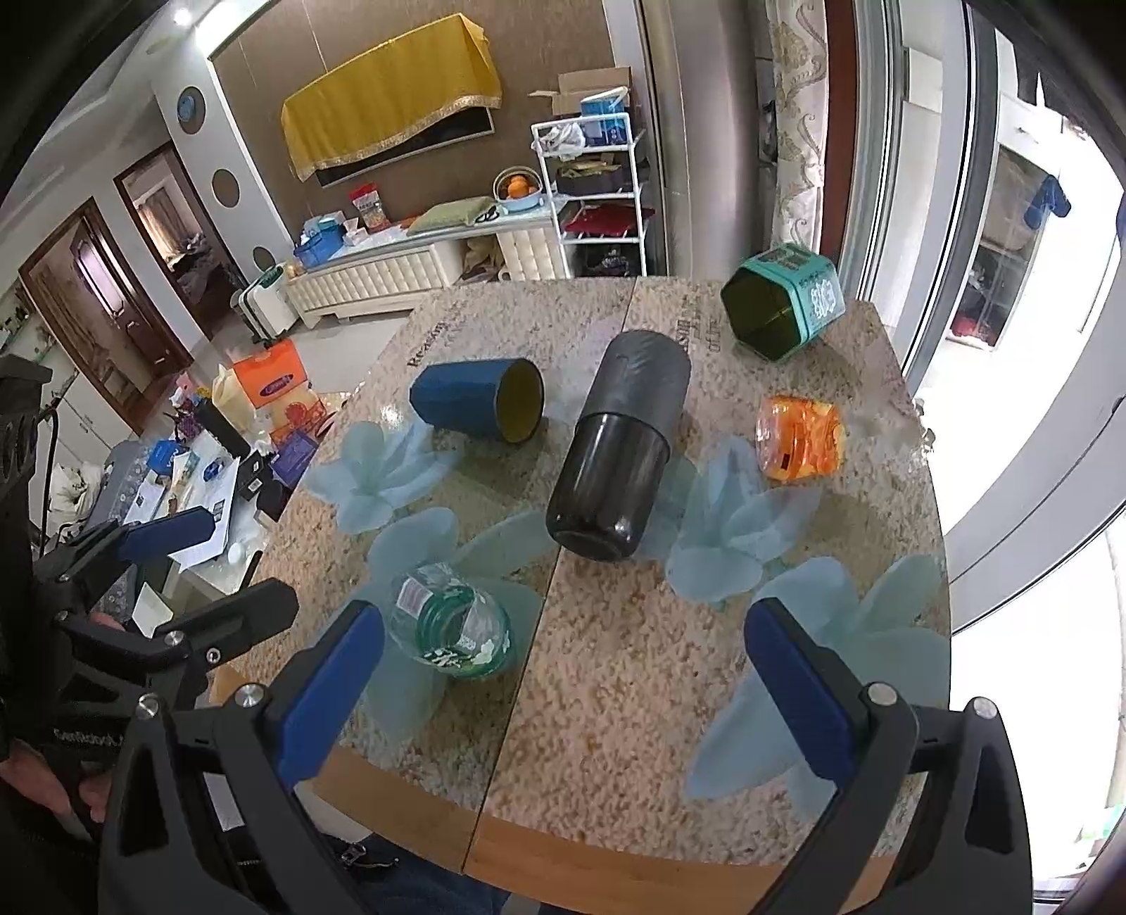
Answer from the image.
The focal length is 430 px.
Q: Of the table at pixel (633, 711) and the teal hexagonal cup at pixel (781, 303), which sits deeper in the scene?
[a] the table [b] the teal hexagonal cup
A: b
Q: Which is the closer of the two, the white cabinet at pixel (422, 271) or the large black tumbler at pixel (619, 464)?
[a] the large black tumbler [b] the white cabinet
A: a
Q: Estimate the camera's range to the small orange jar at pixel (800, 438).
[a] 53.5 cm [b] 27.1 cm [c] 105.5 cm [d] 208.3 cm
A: b
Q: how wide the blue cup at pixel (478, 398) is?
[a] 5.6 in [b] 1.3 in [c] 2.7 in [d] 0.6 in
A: c
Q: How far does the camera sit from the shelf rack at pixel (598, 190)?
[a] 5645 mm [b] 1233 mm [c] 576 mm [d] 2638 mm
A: b
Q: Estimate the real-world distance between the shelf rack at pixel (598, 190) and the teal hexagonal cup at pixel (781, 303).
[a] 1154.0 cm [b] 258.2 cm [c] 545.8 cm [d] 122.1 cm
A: d
